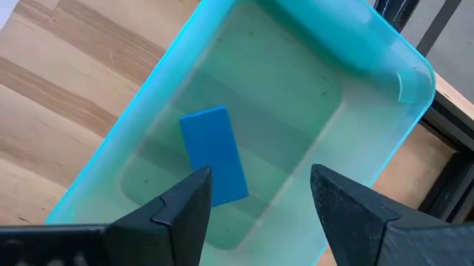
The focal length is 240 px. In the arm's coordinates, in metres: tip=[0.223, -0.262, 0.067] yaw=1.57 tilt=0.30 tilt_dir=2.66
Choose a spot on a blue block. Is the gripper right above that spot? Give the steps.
Blue block: pixel (206, 128)
Going straight down, the gripper lands at: (239, 148)
Error right in the image ≈ -0.025 m
Error up in the image ≈ 0.018 m
Image right, in the arm's axes = (cos(yaw), sin(yaw)) = (cos(1.57), sin(1.57)) = (0.001, 1.000)
Image up, in the arm's axes = (-sin(yaw), cos(yaw)) = (-1.000, 0.001)
Move = error right · image right + error up · image up = -0.025 · (0.001, 1.000) + 0.018 · (-1.000, 0.001) = (-0.018, -0.025) m
Target = tip + move = (0.223, -0.262) + (-0.018, -0.025) = (0.205, -0.287) m
Distance to move = √((-0.018)² + (-0.025)²) = 0.031 m
Lined up (within 0.02 m)? 0.031 ≥ 0.02, so no
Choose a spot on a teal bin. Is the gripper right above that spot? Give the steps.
Teal bin: pixel (318, 77)
Going straight down, the gripper lands at: (239, 148)
Error right in the image ≈ 0.064 m
Error up in the image ≈ 0.056 m
Image right, in the arm's axes = (cos(yaw), sin(yaw)) = (cos(1.57), sin(1.57)) = (0.001, 1.000)
Image up, in the arm's axes = (-sin(yaw), cos(yaw)) = (-1.000, 0.001)
Move = error right · image right + error up · image up = 0.064 · (0.001, 1.000) + 0.056 · (-1.000, 0.001) = (-0.056, 0.064) m
Target = tip + move = (0.223, -0.262) + (-0.056, 0.064) = (0.167, -0.198) m
Distance to move = √((-0.056)² + 0.064²) = 0.085 m
Lined up (within 0.02 m)? 0.085 ≥ 0.02, so no
